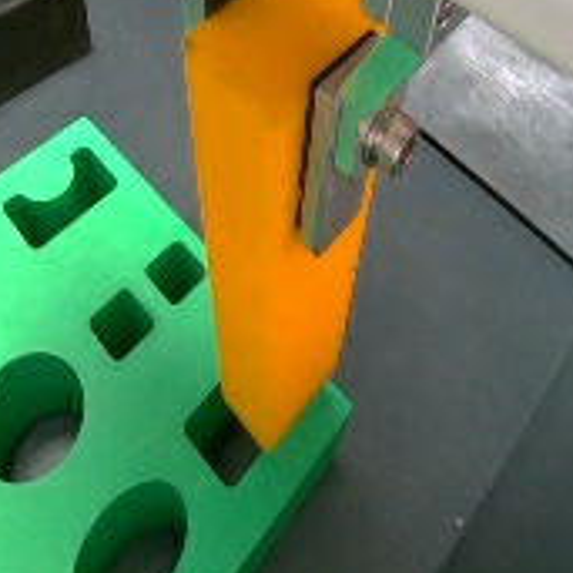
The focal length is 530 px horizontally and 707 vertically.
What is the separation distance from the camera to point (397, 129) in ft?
0.358

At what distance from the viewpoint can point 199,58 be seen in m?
0.120

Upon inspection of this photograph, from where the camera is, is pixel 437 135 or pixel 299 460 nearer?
pixel 299 460

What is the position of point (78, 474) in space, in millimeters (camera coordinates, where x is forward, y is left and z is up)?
(236, 96, -65)

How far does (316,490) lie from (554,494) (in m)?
0.118

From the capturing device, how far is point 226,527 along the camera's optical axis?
0.236 meters

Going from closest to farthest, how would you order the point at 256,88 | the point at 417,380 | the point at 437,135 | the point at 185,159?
the point at 256,88 < the point at 417,380 < the point at 185,159 < the point at 437,135

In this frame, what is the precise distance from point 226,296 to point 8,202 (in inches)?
7.89

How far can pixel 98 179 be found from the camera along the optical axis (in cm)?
34.4

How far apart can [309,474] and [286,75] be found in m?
0.179

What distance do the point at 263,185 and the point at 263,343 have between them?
0.198ft

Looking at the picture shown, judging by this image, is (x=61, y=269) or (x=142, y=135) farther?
(x=142, y=135)

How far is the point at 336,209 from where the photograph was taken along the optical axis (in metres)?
0.134

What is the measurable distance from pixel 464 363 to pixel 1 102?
0.386m

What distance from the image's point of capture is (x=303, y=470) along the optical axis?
0.253m

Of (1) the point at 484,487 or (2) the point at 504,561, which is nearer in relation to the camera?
(2) the point at 504,561

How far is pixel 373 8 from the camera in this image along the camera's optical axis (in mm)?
108

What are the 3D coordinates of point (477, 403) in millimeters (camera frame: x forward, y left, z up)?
(341, -119, -55)

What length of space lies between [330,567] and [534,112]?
0.302m

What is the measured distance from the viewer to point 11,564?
21.5 cm

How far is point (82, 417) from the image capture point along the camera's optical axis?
0.965ft

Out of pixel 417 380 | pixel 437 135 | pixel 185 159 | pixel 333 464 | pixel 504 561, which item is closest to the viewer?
pixel 504 561

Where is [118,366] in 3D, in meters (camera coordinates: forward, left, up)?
(0.264, 0.086, -0.031)
